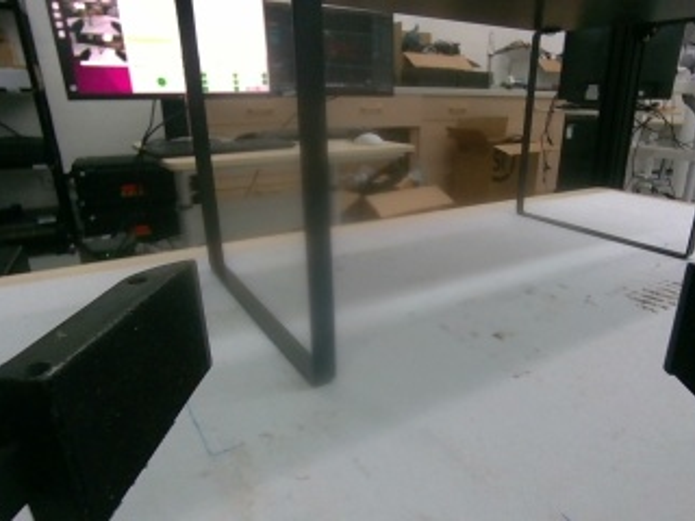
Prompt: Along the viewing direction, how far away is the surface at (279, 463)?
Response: Approximately 0.19 m.

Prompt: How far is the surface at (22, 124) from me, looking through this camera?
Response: Approximately 2.58 m.

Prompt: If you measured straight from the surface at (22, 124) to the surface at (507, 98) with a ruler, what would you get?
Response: Approximately 2.72 m.

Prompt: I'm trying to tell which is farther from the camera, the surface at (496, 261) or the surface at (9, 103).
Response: The surface at (9, 103).

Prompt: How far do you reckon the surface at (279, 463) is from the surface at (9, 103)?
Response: Approximately 3.01 m.

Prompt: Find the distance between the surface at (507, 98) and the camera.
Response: Approximately 2.91 m.

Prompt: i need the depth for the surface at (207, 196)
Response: Approximately 0.38 m.

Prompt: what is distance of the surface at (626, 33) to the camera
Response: Approximately 1.36 m.

